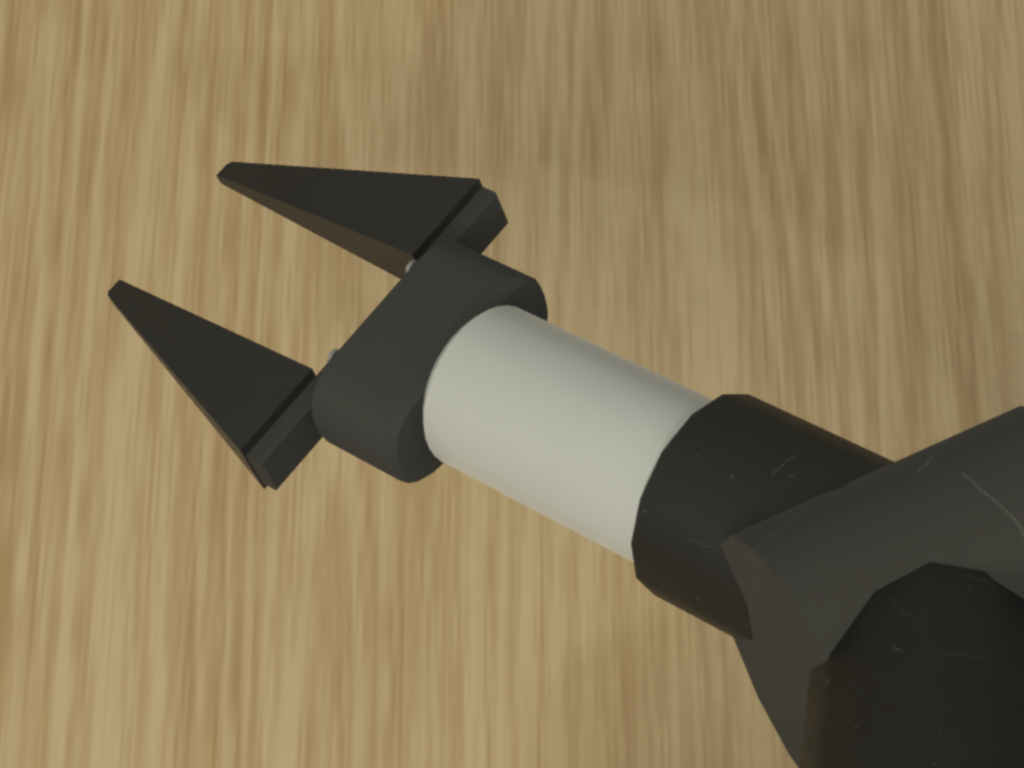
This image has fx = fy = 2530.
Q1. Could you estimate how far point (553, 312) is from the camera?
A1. Somewhere near 34.6 inches.

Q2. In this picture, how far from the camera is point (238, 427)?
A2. That's 26.7 inches.

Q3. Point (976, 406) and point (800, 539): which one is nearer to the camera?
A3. Point (800, 539) is in front.

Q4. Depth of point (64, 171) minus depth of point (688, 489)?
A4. Looks like 11.6 inches.

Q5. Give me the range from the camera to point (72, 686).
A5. I'd say 32.1 inches.

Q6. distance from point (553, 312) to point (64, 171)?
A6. About 7.2 inches, straight-line.

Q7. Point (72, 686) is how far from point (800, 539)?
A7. approx 12.8 inches

